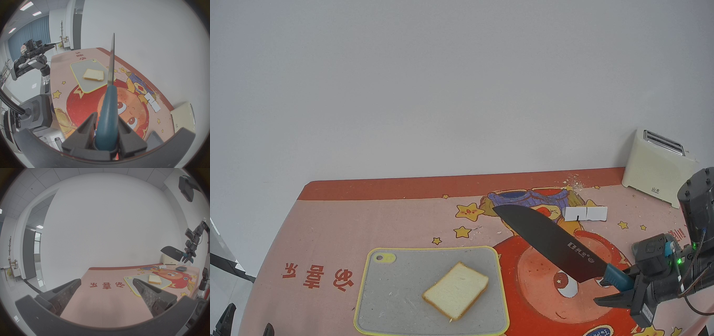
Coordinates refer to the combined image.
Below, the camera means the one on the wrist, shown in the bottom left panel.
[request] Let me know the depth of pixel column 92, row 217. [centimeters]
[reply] 63.1 cm
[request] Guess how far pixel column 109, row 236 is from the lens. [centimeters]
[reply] 63.8 cm
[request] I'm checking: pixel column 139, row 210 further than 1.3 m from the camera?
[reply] No
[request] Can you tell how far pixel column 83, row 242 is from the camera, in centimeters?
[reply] 62.7 cm
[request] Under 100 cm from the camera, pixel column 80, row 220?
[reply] Yes
